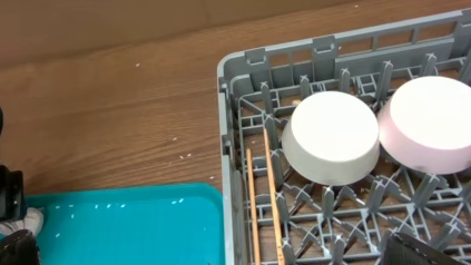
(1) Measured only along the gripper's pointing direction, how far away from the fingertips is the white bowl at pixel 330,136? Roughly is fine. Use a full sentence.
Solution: Along the tool axis, the white bowl at pixel 330,136 sits beyond the tool tip by 30 cm.
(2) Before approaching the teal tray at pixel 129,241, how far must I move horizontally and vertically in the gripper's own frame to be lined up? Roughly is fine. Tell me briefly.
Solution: Move 11 cm to the left and 29 cm down.
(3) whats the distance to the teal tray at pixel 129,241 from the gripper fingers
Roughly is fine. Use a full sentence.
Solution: Measured at the fingertips, my distance to the teal tray is 45 cm.
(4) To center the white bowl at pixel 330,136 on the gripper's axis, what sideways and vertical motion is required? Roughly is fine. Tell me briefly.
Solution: You'd move 14 cm to the right and 12 cm down.
